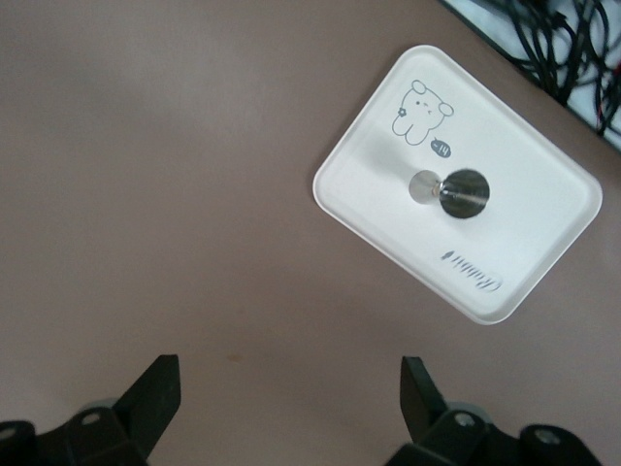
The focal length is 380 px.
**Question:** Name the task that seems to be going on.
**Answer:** Possibly reaching for the silver metal object

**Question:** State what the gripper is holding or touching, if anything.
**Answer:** Nothing

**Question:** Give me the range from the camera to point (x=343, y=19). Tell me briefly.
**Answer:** 41.9 cm or so.

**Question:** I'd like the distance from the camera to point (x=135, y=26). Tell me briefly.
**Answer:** That's 41.5 cm.

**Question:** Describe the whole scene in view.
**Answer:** A white rounded rectangular tray or lid with a cartoon animal drawing lies on a plain brownish surface, with a round silver metal object near its middle. Two black gripper fingers show at the bottom edge, and a tangle of dark cables is in the top right corner.

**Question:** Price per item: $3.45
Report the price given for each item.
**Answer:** The price per item is $3.45.

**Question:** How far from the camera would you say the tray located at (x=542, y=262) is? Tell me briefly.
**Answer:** I'd say 47.9 cm.

